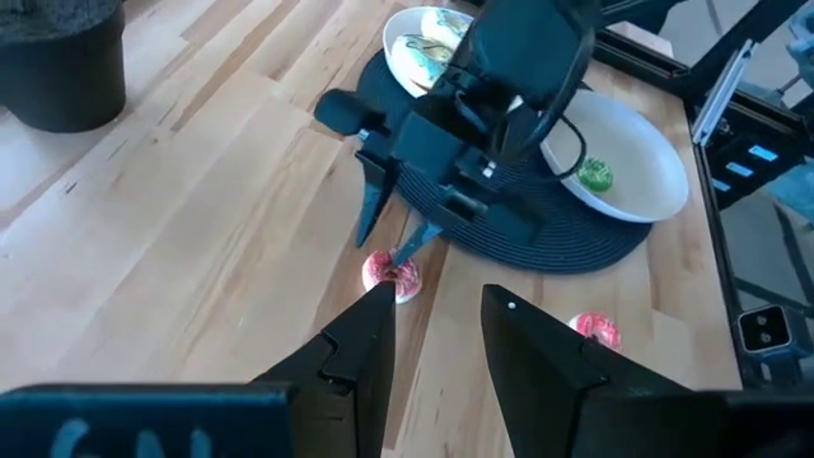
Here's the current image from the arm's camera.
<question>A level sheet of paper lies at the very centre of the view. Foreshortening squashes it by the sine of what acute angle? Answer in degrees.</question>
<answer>around 54 deg</answer>
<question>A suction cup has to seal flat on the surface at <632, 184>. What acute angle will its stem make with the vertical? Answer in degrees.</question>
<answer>around 9 deg</answer>
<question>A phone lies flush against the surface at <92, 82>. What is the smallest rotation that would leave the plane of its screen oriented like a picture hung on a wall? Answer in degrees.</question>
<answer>around 12 deg</answer>
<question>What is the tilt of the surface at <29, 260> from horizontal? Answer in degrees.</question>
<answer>around 0 deg</answer>
